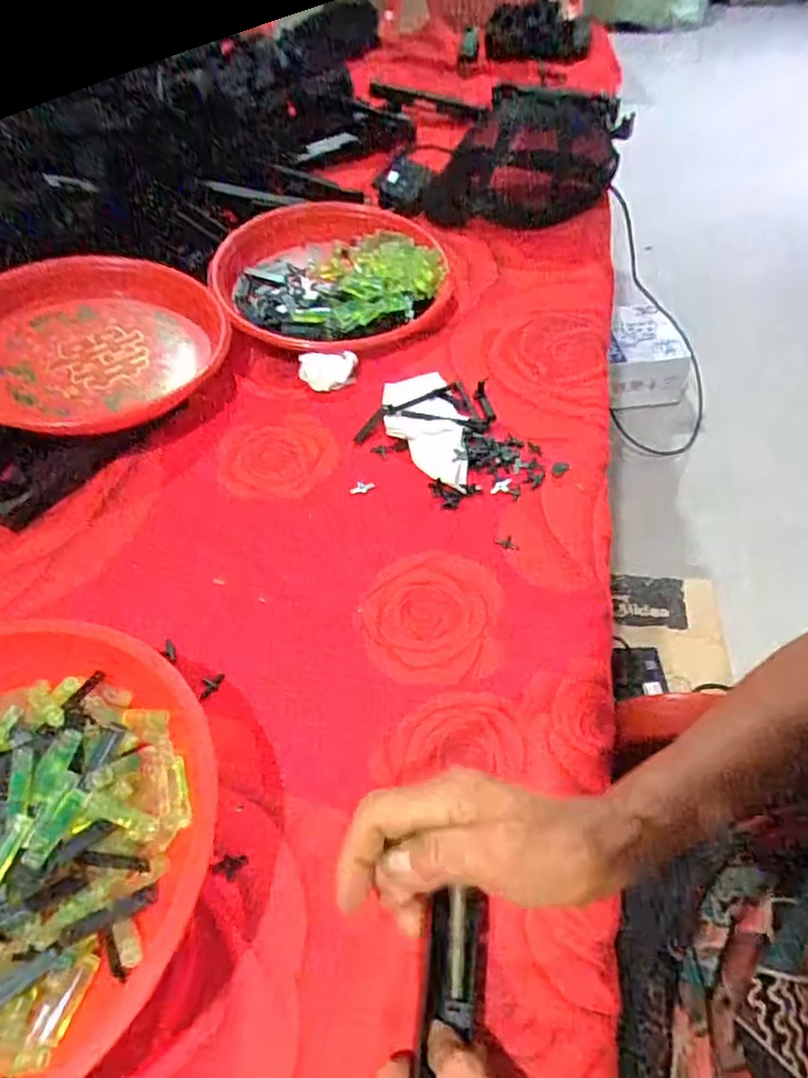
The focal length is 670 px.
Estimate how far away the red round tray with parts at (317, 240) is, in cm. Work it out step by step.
Edge pixels: (207, 278), (455, 278)
True size ≈ 26.9 cm
Size in the image = 455 - 207 = 248 px
Depth = focal length * true size / size in the image = 670 * 26.9 / 248 = 72.7 cm
